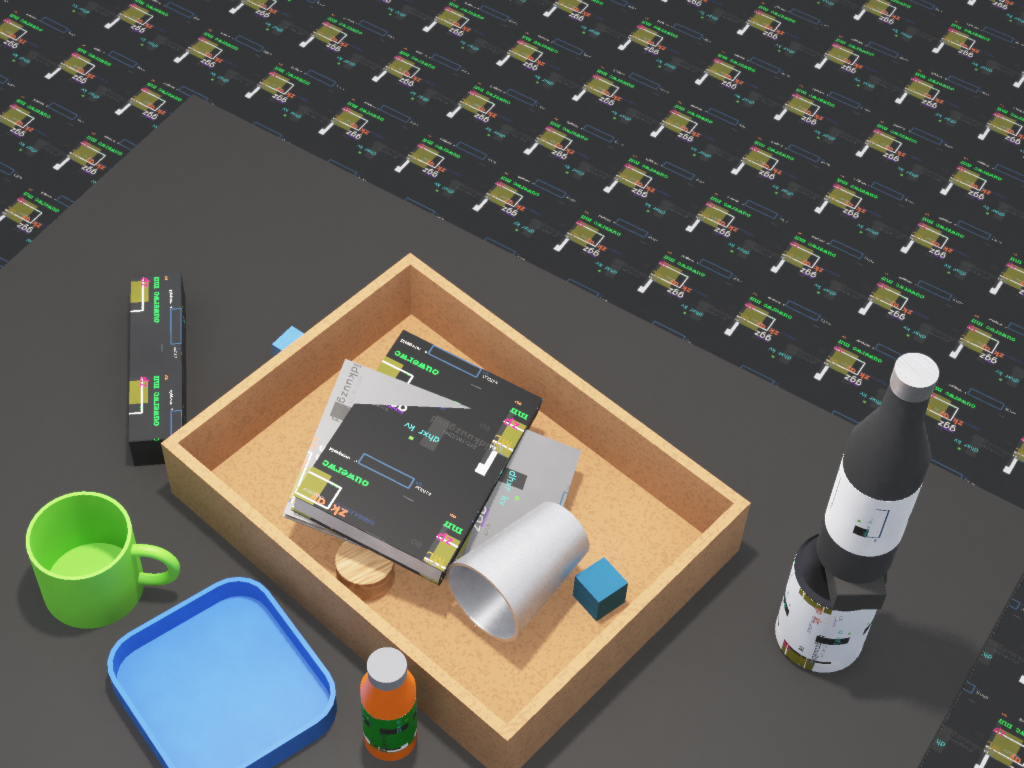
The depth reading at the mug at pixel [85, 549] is 5.0 feet.
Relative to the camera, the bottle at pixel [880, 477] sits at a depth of 4.2 feet.
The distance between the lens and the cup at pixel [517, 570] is 4.7 feet.
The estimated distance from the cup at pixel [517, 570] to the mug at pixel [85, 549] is 1.3 feet.
